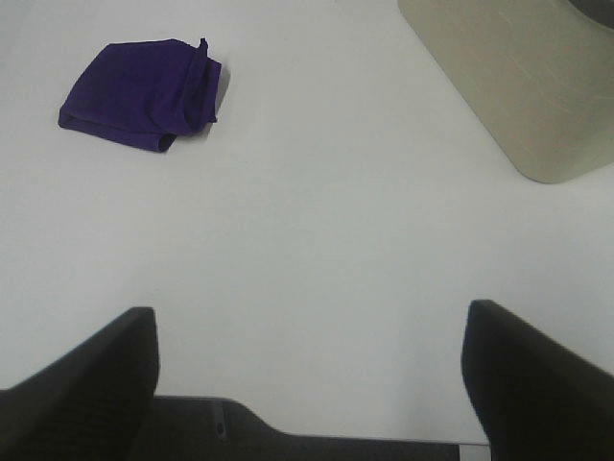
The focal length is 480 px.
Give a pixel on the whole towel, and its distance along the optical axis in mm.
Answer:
(142,94), 555 mm

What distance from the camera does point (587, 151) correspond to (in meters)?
0.406

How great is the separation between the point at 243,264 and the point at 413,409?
0.191 meters

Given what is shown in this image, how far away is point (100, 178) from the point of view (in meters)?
0.516

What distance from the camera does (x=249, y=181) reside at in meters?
0.495

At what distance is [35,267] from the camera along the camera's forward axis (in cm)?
47.3

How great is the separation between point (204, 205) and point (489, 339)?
0.409 m

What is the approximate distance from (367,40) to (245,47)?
0.148 m

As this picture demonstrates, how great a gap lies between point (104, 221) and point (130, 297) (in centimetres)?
9.3

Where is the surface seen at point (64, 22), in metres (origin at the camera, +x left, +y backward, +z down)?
(0.320, -0.641, -0.253)

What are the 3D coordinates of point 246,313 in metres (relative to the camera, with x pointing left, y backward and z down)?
(0.054, -0.426, 0.088)

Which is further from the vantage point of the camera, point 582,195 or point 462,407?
point 582,195

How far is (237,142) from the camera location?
1.705ft

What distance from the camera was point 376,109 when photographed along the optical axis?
52.0 centimetres

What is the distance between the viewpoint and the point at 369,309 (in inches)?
16.36

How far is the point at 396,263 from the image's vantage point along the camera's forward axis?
43.4 cm

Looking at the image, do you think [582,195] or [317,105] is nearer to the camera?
[582,195]

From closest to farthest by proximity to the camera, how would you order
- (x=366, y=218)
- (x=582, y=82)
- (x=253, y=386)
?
1. (x=582, y=82)
2. (x=253, y=386)
3. (x=366, y=218)
